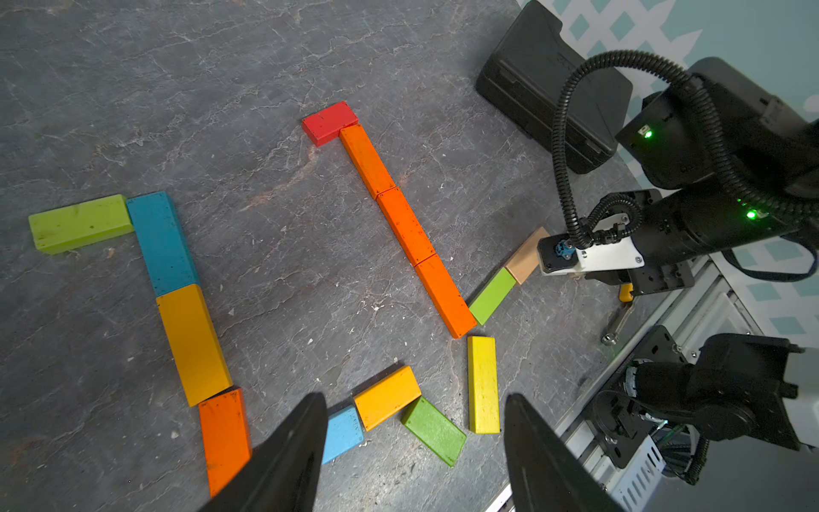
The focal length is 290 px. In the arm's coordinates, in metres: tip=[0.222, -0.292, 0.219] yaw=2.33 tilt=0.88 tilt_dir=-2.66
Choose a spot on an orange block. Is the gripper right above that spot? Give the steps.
Orange block: pixel (223, 417)
Going straight down, the gripper lands at: (346, 380)
Gap right in the image ≈ -0.098 m
Gap up in the image ≈ -0.023 m
Image right, in the arm's axes = (cos(yaw), sin(yaw)) = (cos(2.33), sin(2.33)) = (-0.688, 0.725)
Image up, in the arm's axes = (-sin(yaw), cos(yaw)) = (-0.725, -0.688)
Move = gap right × image right + gap up × image up = -0.098 × (-0.688, 0.725) + (-0.023) × (-0.725, -0.688) = (0.084, -0.055) m
Target = tip + move = (0.222, -0.292) + (0.084, -0.055) = (0.306, -0.347) m
Length of the move = √(0.084² + (-0.055)²) = 0.100 m
Lined up (within 0.02 m)? 0.100 ≥ 0.02, so no
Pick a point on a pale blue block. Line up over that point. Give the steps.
Pale blue block: pixel (345, 434)
Going straight down, the gripper lands at: (346, 380)
Gap right in the image ≈ 0.000 m
Gap up in the image ≈ -0.040 m
Image right, in the arm's axes = (cos(yaw), sin(yaw)) = (cos(2.33), sin(2.33)) = (-0.688, 0.725)
Image up, in the arm's axes = (-sin(yaw), cos(yaw)) = (-0.725, -0.688)
Move = gap right × image right + gap up × image up = 0.000 × (-0.688, 0.725) + (-0.040) × (-0.725, -0.688) = (0.029, 0.028) m
Target = tip + move = (0.222, -0.292) + (0.029, 0.028) = (0.251, -0.264) m
Length of the move = √(0.029² + 0.028²) = 0.040 m
Lined up to begin with (within 0.02 m)? 0.040 ≥ 0.02, so no
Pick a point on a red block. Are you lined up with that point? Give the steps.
Red block: pixel (322, 126)
Going straight down, the gripper lands at: (346, 380)
Gap right in the image ≈ -0.051 m
Gap up in the image ≈ 0.260 m
Image right, in the arm's axes = (cos(yaw), sin(yaw)) = (cos(2.33), sin(2.33)) = (-0.688, 0.725)
Image up, in the arm's axes = (-sin(yaw), cos(yaw)) = (-0.725, -0.688)
Move = gap right × image right + gap up × image up = -0.051 × (-0.688, 0.725) + 0.260 × (-0.725, -0.688) = (-0.153, -0.216) m
Target = tip + move = (0.222, -0.292) + (-0.153, -0.216) = (0.069, -0.508) m
Length of the move = √((-0.153)² + (-0.216)²) = 0.265 m
Lined up (within 0.02 m)? 0.265 ≥ 0.02, so no
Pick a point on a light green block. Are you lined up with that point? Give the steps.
Light green block: pixel (95, 225)
Going straight down, the gripper lands at: (346, 380)
Gap right in the image ≈ -0.220 m
Gap up in the image ≈ 0.117 m
Image right, in the arm's axes = (cos(yaw), sin(yaw)) = (cos(2.33), sin(2.33)) = (-0.688, 0.725)
Image up, in the arm's axes = (-sin(yaw), cos(yaw)) = (-0.725, -0.688)
Move = gap right × image right + gap up × image up = -0.220 × (-0.688, 0.725) + 0.117 × (-0.725, -0.688) = (0.067, -0.240) m
Target = tip + move = (0.222, -0.292) + (0.067, -0.240) = (0.289, -0.532) m
Length of the move = √(0.067² + (-0.240)²) = 0.249 m
Lined up (within 0.02 m)? 0.249 ≥ 0.02, so no
